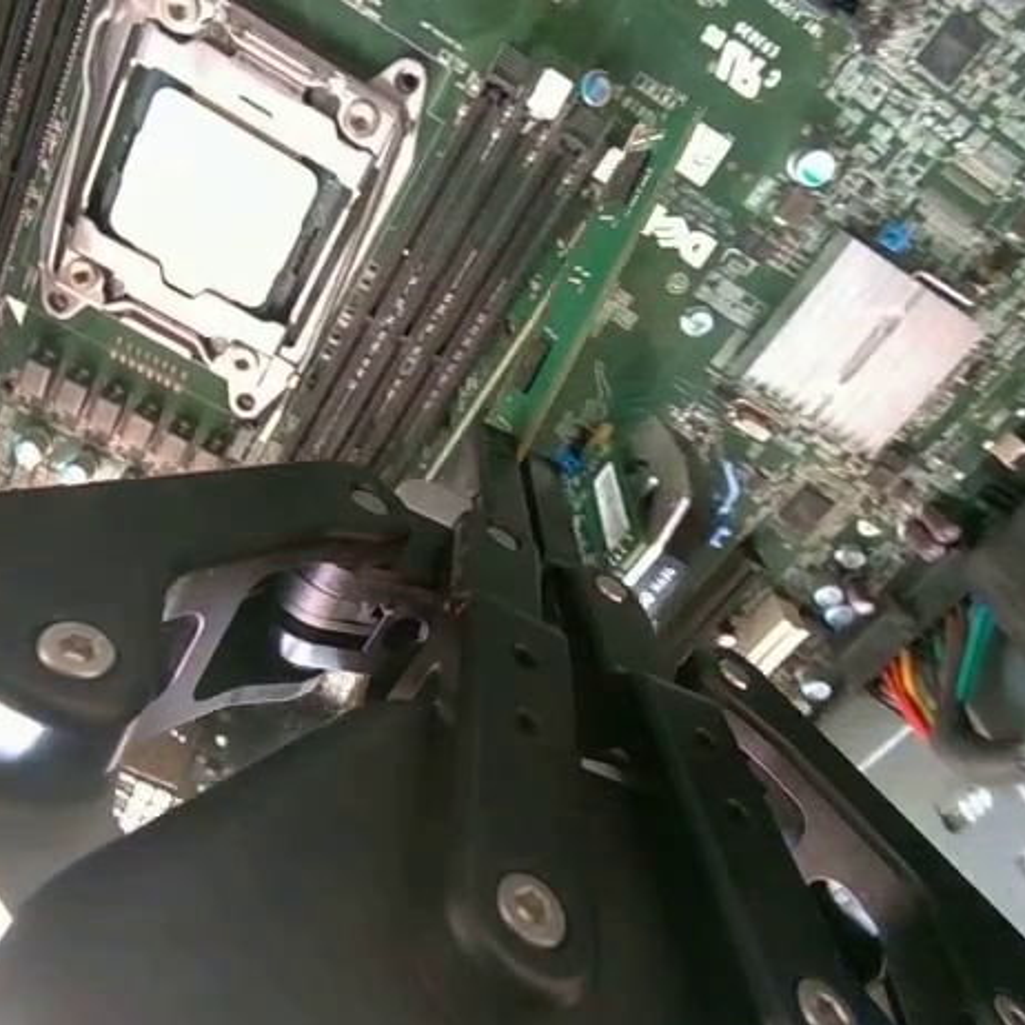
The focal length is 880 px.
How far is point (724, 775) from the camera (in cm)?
9.0
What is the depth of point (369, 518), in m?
0.116
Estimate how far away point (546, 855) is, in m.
0.070
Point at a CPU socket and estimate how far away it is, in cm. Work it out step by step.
Location: (229, 176)
Edges: (62, 156), (368, 250)
Size in pixels = √((368 - 62)² + (250 - 156)²) = 320 px
Actual size ≈ 7.8 cm
Depth = focal length × actual size / size in pixels = 880 × 7.8 / 320 = 21.4 cm
